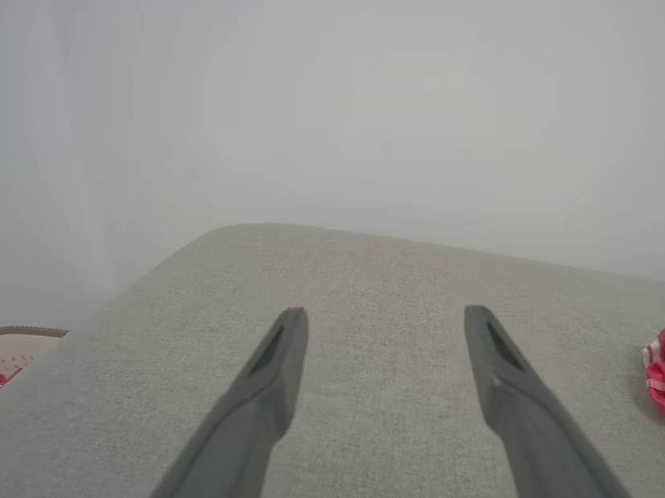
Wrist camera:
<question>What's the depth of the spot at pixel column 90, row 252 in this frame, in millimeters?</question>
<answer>It's roughly 876 mm from the lens.</answer>
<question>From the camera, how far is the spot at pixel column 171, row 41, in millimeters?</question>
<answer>Somewhere near 654 mm.</answer>
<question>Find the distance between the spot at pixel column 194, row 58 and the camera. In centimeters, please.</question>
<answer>Somewhere near 65.9 cm.</answer>
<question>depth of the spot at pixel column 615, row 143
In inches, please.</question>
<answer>About 21.9 in.</answer>
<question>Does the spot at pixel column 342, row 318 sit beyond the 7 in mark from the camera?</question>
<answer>yes</answer>
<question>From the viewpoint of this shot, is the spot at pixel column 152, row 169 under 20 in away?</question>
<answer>no</answer>
